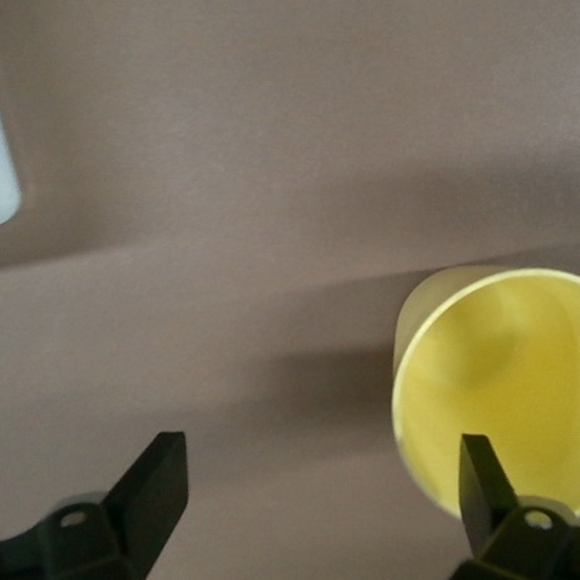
TCP approach distance the cup ... 6.2 centimetres
in-plane offset from the gripper's centerline to the cup ... right 8.1 centimetres / up 1.9 centimetres
